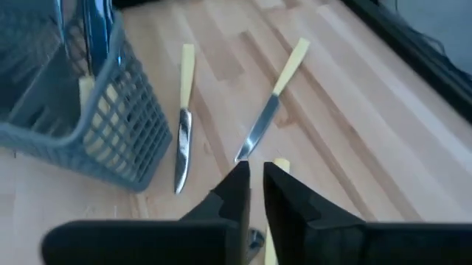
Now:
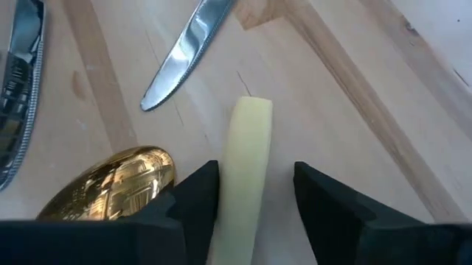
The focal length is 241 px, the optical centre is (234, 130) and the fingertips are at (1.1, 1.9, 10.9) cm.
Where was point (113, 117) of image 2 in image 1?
[222, 164]
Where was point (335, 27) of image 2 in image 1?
[319, 128]
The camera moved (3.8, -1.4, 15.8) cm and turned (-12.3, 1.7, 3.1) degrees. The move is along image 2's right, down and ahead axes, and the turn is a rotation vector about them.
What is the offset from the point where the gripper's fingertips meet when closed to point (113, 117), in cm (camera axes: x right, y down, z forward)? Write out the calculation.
Match in image 1: (222, 164)
Lens distortion: small
Without the rotation = (222, 164) rotated by (12.3, -1.7, -3.1) degrees = (215, 113)
Disparity in x = 215 - 113 = 102 px
Pixels from centre = 215 - 234 = -19 px
Depth = (focal length * move right - pixels from centre * move ahead) / disparity = (241 * 3.8 - (-19) * 15.8) / 102 = (915.8 - (-300.2)) / 102 = 1216 / 102 = 11.9 cm
Right of the camera = (x - centre x) * depth / focal length = (113 - 234) * 11.9 / 241 = -6.0 cm
Down from the camera = (y - centre y) * depth / focal length = (117 - 130) * 11.9 / 241 = -0.6 cm
From the fingertips = (right, down, depth) - fingertips = (-6.0, -0.6, 11.9) - (1.1, 1.9, 10.9) = (-7.1, -2.5, 1.0) cm
If I closed now, would that point be between the fingertips? no
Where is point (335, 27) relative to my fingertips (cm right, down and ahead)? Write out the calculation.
Match in image 1: (319, 128)
Lens distortion: small
Without the rotation = (319, 128) rotated by (12.3, -1.7, -3.1) degrees = (312, 71)
Disparity in y = 71 - 27 = 44 px
Pixels from centre = 71 - 130 = -59 px
Depth = (focal length * move down - pixels from centre * move ahead) / disparity = (241 * (-1.4) - (-59) * 15.8) / 44 = (-337.4 - (-932.2)) / 44 = 594.8 / 44 = 13.5 cm
Right of the camera = (x - centre x) * depth / focal length = (335 - 234) * 13.5 / 241 = 5.7 cm
Down from the camera = (y - centre y) * depth / focal length = (27 - 130) * 13.5 / 241 = -5.8 cm
From the fingertips = (right, down, depth) - fingertips = (5.7, -5.8, 13.5) - (1.1, 1.9, 10.9) = (4.6, -7.7, 2.6) cm
If I closed now, would that point be between the fingertips? no
